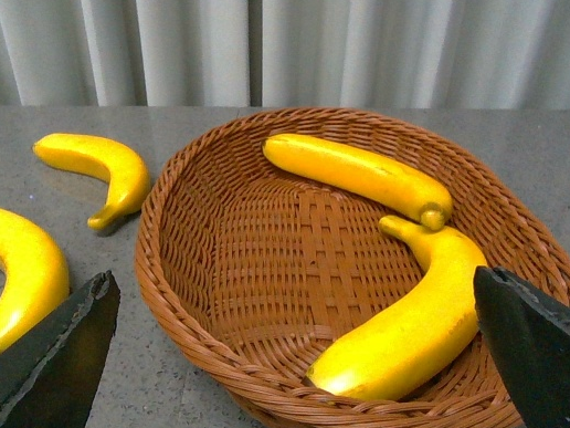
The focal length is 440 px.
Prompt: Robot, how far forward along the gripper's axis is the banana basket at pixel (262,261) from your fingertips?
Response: Roughly 18.3 cm

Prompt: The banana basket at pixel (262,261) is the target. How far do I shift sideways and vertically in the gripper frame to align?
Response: 0.3 cm right, 14.7 cm down

